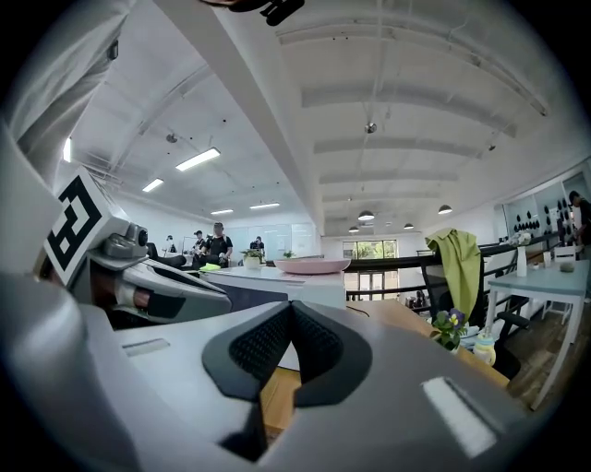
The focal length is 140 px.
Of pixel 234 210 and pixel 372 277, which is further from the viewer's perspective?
pixel 234 210

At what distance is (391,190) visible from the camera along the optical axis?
174.16 inches

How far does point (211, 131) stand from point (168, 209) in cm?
472.7

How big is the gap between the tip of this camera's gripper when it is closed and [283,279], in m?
0.200

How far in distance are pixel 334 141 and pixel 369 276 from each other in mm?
5052

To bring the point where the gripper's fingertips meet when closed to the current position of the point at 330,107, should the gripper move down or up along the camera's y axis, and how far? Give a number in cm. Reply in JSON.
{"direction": "up", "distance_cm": 230.2}

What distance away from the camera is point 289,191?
5024 mm

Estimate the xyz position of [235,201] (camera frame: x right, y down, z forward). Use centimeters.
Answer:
(-246.1, -138.9, 565.2)

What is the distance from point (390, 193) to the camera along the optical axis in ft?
15.119

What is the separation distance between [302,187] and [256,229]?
4.458m

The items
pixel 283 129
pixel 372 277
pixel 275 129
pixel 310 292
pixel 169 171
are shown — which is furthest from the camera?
pixel 372 277

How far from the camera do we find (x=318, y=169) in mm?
3802

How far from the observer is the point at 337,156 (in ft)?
10.643

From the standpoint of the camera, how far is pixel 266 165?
3.662 m

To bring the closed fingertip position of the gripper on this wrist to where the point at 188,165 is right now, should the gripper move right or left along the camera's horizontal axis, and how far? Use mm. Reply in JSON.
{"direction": "left", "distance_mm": 2189}

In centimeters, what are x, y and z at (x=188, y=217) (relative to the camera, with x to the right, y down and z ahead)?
(-512.5, -82.3, 590.1)

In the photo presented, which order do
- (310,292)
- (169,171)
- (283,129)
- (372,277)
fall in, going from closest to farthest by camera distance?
1. (310,292)
2. (283,129)
3. (169,171)
4. (372,277)

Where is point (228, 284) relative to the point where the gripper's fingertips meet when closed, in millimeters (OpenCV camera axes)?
(-166, 82, 235)

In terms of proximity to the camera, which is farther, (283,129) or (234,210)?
(234,210)

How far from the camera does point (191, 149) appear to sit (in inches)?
110.72

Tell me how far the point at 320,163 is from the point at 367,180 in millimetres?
1623

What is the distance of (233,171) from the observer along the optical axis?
12.686ft

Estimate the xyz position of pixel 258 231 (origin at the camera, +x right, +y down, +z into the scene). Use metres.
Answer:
(-1.600, -0.091, 6.193)

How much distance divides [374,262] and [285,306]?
970 mm

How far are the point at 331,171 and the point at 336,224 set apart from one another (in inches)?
115.18

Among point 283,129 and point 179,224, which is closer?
point 283,129

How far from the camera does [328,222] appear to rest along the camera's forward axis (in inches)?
252.70
